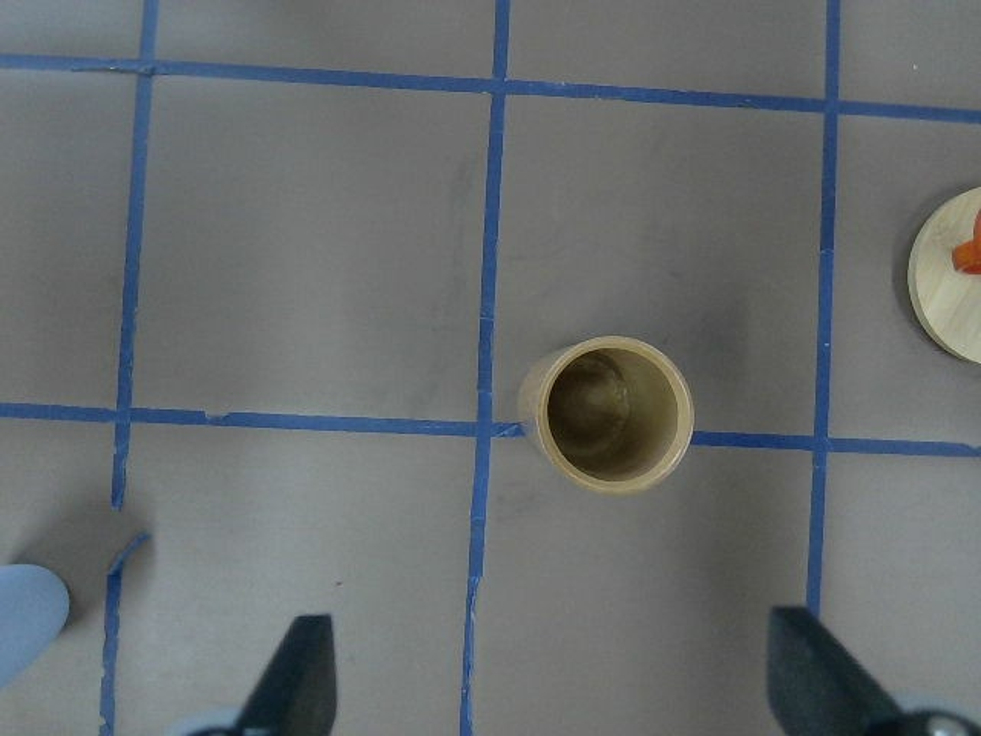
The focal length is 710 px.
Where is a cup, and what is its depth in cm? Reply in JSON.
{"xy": [604, 405], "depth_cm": 48.4}
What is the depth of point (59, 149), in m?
0.484
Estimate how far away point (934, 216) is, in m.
0.495
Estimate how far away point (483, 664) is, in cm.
49.2
